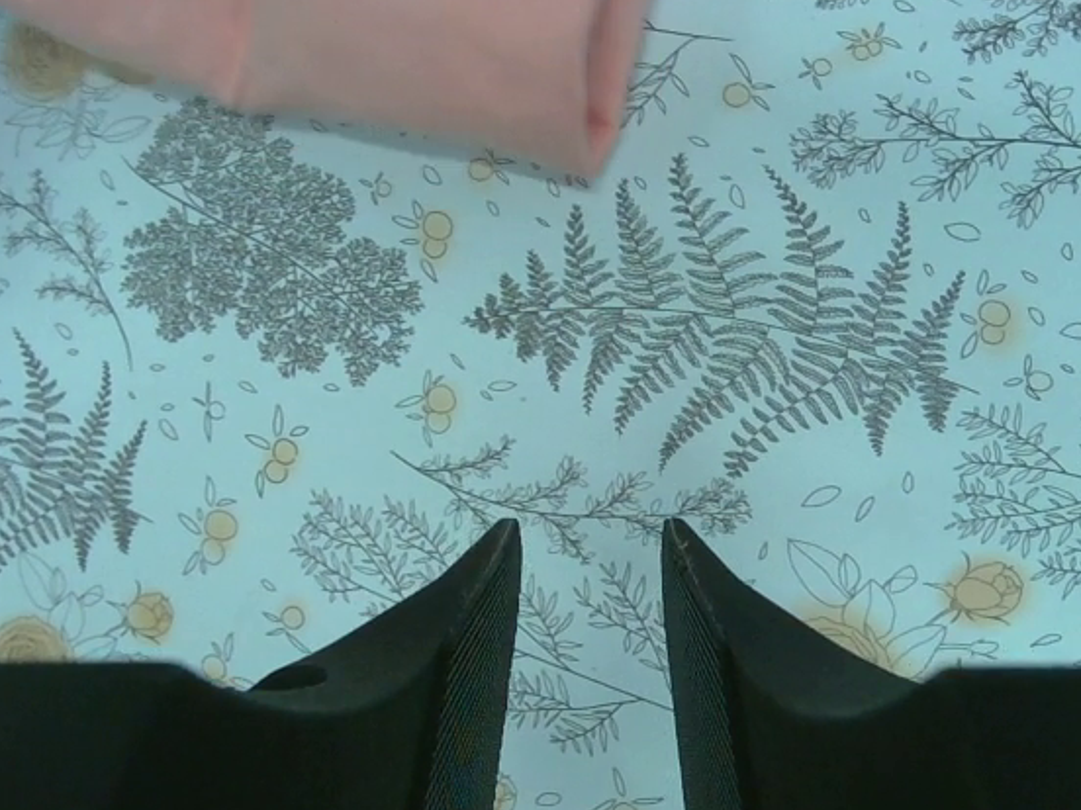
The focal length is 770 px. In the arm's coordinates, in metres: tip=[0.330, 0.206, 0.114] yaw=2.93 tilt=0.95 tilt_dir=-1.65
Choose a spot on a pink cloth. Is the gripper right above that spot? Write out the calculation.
Pink cloth: at (506, 55)
Going straight down, the gripper lands at: (649, 515)
Offset right in the image ≈ -0.041 m
Offset up in the image ≈ 0.143 m
Image right, in the arm's axes = (cos(yaw), sin(yaw)) = (cos(2.93), sin(2.93)) = (-0.978, 0.210)
Image up, in the arm's axes = (-sin(yaw), cos(yaw)) = (-0.210, -0.978)
Move = offset right · image right + offset up · image up = -0.041 · (-0.978, 0.210) + 0.143 · (-0.210, -0.978) = (0.010, -0.148) m
Goal = tip + move = (0.330, 0.206) + (0.010, -0.148) = (0.340, 0.058) m
Distance to move = √(0.010² + (-0.148)²) = 0.148 m
Lined up (within 0.02 m)? 0.148 ≥ 0.02, so no
